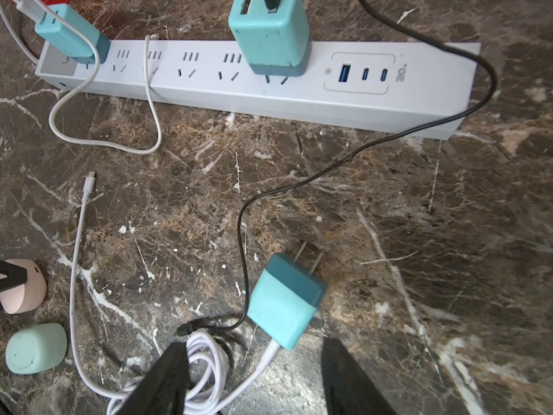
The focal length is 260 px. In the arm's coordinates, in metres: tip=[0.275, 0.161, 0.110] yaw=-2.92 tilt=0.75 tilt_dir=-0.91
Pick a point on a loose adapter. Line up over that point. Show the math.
Loose adapter: at (290, 297)
Where the gripper would land: (298, 318)
Error right in the picture ≈ -0.005 m
Error up in the picture ≈ 0.011 m
Picture right, in the arm's axes = (cos(yaw), sin(yaw)) = (cos(-2.92), sin(-2.92)) = (-0.976, -0.220)
Picture up, in the arm's axes = (-sin(yaw), cos(yaw)) = (0.220, -0.976)
Move = error right × picture right + error up × picture up = -0.005 × (-0.976, -0.220) + 0.011 × (0.220, -0.976) = (0.007, -0.010) m
New position = tip + move = (0.275, 0.161) + (0.007, -0.010) = (0.282, 0.151) m
Length of the move = √(0.007² + (-0.010)²) = 0.012 m
Lined up already (within 0.02 m)? 0.012 < 0.02, so yes
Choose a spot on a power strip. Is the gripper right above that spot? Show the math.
Power strip: at (286, 95)
Where the gripper would land: (298, 318)
Error right in the picture ≈ -0.003 m
Error up in the picture ≈ 0.140 m
Picture right, in the arm's axes = (cos(yaw), sin(yaw)) = (cos(-2.92), sin(-2.92)) = (-0.976, -0.220)
Picture up, in the arm's axes = (-sin(yaw), cos(yaw)) = (0.220, -0.976)
Move = error right × picture right + error up × picture up = -0.003 × (-0.976, -0.220) + 0.140 × (0.220, -0.976) = (0.034, -0.136) m
New position = tip + move = (0.275, 0.161) + (0.034, -0.136) = (0.309, 0.025) m
Length of the move = √(0.034² + (-0.136)²) = 0.140 m
Lined up (within 0.02 m)? 0.140 ≥ 0.02, so no
